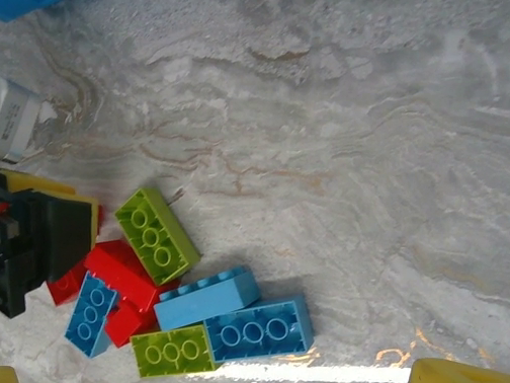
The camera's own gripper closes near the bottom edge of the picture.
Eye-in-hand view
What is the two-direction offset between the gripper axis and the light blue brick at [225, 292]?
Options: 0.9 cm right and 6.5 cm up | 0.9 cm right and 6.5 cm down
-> 0.9 cm right and 6.5 cm down
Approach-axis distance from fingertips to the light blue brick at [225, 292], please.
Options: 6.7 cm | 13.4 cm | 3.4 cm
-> 13.4 cm
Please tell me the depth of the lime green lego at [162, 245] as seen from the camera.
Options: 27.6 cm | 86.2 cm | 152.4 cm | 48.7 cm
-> 27.6 cm
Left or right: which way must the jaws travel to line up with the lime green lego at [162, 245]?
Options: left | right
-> left
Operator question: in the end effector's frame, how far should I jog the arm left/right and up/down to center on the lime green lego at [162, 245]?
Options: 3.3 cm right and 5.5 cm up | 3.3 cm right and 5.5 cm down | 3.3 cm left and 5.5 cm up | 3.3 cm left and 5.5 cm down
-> 3.3 cm left and 5.5 cm down
